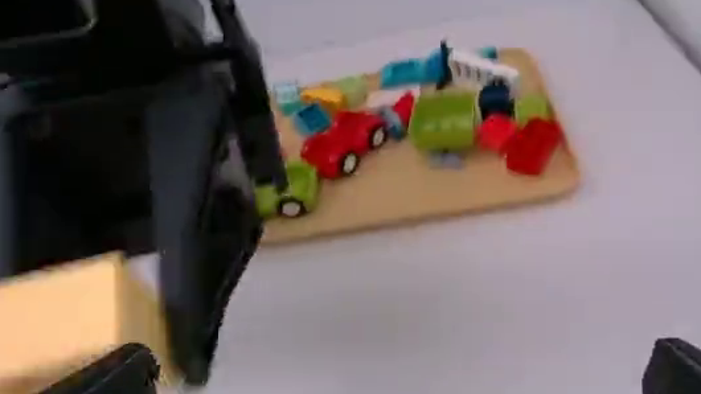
Of the gripper's right or left sides in the wrist camera view, which one lacks the green car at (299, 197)?
Answer:
right
If a tag for the gripper must sit beside it facing away from the green car, should it go on the gripper's right or left side?
Answer:
right
